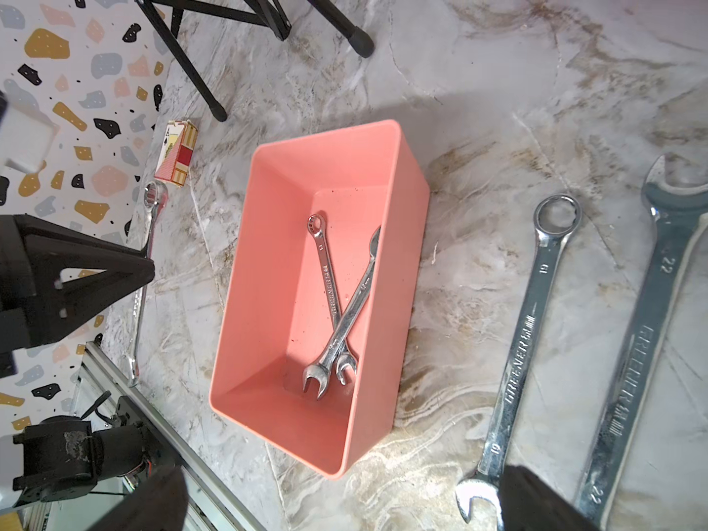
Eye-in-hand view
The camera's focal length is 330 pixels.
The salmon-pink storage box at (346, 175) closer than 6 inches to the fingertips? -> no
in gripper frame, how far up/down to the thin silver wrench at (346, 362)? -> Go 4.2 inches down.
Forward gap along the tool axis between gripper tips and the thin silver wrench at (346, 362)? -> 7.6 inches from the fingertips.
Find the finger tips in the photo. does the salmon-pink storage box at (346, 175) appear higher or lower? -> The salmon-pink storage box at (346, 175) is higher in the photo.
